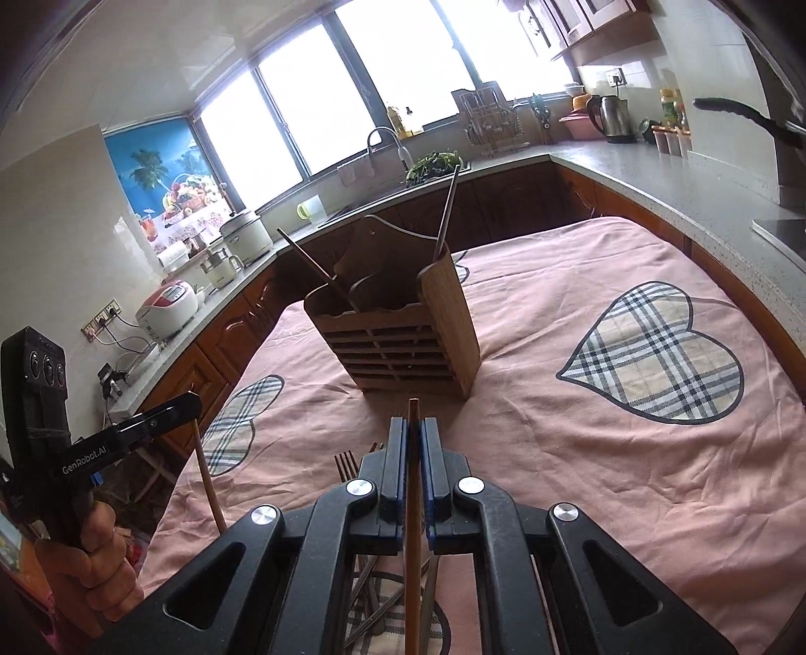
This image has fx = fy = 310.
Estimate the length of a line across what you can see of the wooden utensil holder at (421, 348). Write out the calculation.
Physical size ≈ 15.3 cm
Edge pixels: (338, 358), (471, 319)
Size in the image = √((471 - 338)² + (358 - 319)²) = 139 px
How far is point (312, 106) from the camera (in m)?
1.600
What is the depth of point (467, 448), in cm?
26.0
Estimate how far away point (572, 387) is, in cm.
25.9
